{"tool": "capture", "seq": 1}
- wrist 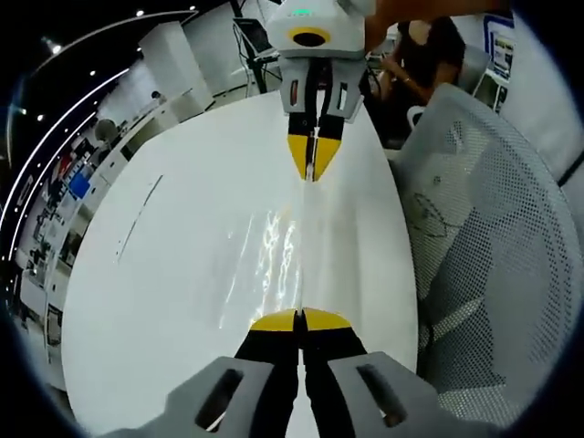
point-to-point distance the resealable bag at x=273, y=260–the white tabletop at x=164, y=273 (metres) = 0.202
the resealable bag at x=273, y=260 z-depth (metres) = 0.239
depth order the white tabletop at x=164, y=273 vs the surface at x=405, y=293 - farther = white tabletop at x=164, y=273
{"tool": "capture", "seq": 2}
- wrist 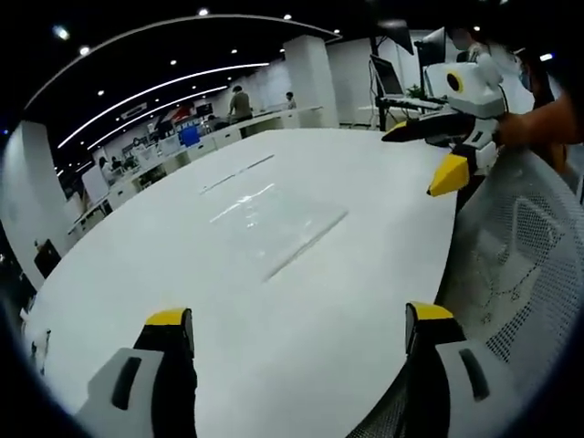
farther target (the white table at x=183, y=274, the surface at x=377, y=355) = white table at x=183, y=274
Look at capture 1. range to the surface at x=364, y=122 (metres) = 0.383
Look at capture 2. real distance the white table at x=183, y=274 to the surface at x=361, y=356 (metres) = 0.272
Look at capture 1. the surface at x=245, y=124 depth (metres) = 0.514
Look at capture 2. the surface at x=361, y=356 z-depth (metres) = 0.134
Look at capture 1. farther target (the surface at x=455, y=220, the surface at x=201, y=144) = surface at x=201, y=144
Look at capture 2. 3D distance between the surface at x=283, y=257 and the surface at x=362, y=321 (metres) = 0.135
